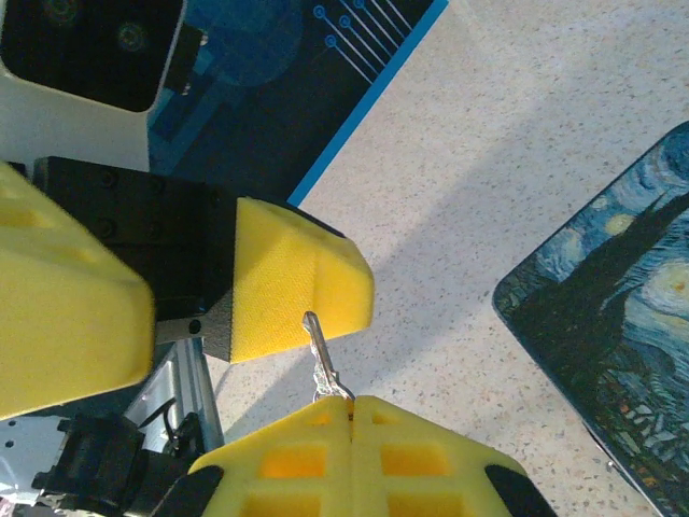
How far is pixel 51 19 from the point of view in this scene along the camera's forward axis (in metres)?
0.110

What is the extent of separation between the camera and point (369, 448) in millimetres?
68

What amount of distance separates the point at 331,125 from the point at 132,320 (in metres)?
0.697

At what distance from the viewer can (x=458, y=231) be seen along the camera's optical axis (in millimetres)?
373

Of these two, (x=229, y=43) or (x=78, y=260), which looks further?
(x=229, y=43)

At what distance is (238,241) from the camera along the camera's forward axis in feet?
0.466

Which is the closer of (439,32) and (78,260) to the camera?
(78,260)

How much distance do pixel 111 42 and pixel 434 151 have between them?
1.260 feet

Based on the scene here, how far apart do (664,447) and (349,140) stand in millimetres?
567

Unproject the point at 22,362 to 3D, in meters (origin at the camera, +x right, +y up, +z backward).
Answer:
(-0.045, -0.014, -0.057)

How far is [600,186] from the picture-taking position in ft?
0.960

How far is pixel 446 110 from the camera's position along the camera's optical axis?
0.487 m

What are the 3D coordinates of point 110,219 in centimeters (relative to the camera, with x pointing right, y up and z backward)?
(-7.3, 1.4, -12.9)

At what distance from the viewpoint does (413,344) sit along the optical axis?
34.4 centimetres

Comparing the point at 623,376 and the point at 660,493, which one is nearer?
the point at 660,493

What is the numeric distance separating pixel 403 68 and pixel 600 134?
39.0cm

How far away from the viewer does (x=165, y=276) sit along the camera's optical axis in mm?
148
